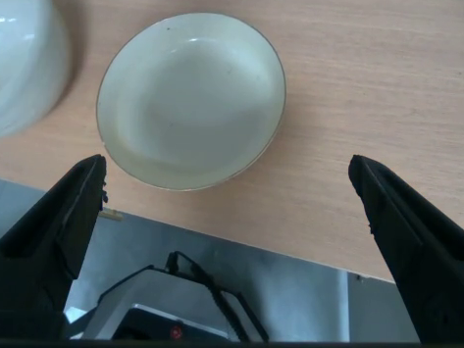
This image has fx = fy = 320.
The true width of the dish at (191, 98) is 15 cm.
